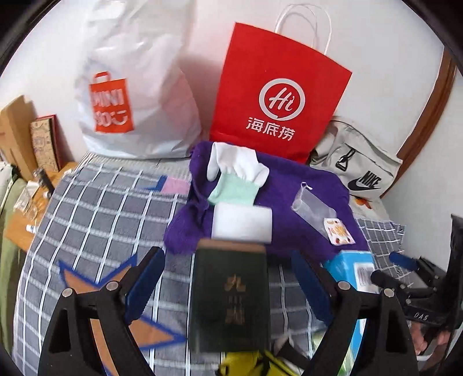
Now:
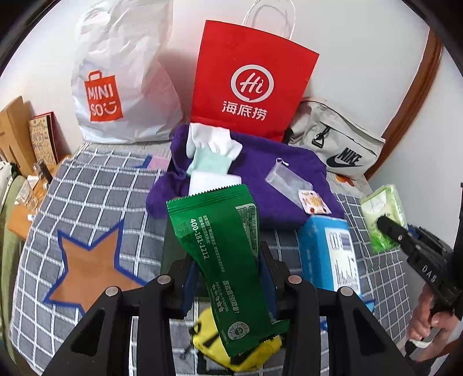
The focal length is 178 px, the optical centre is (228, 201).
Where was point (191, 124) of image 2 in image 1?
[215, 144]
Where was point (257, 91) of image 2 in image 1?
[287, 109]
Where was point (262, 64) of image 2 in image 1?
[295, 79]
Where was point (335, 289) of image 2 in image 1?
[360, 324]
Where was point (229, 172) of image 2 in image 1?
[255, 201]
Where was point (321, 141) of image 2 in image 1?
[345, 164]
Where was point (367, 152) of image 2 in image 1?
[386, 175]
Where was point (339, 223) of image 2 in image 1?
[365, 256]
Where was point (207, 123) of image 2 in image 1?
[230, 141]
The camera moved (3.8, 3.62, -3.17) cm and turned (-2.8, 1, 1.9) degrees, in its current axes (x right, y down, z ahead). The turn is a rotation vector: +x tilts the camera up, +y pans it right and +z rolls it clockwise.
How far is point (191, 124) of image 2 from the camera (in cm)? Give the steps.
In image 1: (215, 144)
Lens distortion: too large to triangulate
Depth ≈ 28.9 cm
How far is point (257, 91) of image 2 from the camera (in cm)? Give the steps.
In image 1: (287, 109)
Lens distortion: too large to triangulate
Depth ≈ 30.8 cm
